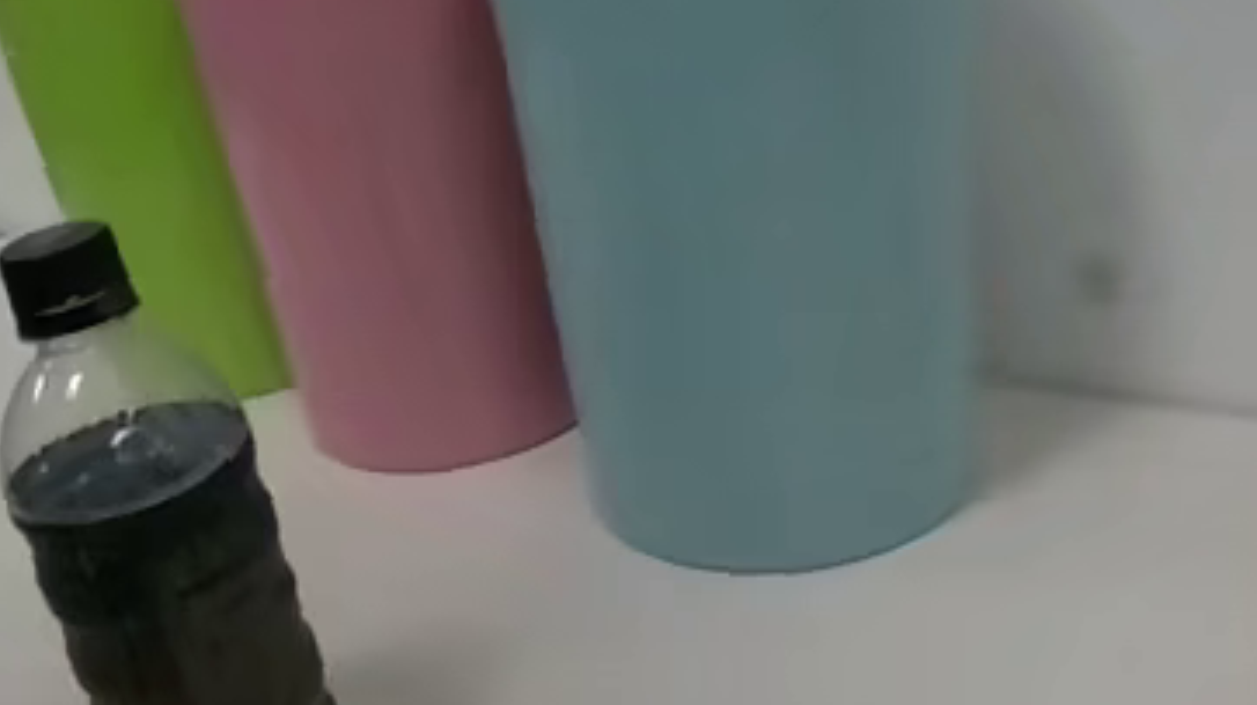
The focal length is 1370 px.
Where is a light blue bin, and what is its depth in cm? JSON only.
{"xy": [748, 158], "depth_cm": 40.7}
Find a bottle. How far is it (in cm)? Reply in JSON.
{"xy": [157, 543], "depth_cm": 35.2}
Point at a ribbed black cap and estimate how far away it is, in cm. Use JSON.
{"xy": [57, 279], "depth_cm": 33.7}
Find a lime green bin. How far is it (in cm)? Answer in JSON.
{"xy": [98, 57], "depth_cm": 61.5}
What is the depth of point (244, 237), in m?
0.657
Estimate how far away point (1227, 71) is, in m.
0.463
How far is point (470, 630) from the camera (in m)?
0.486
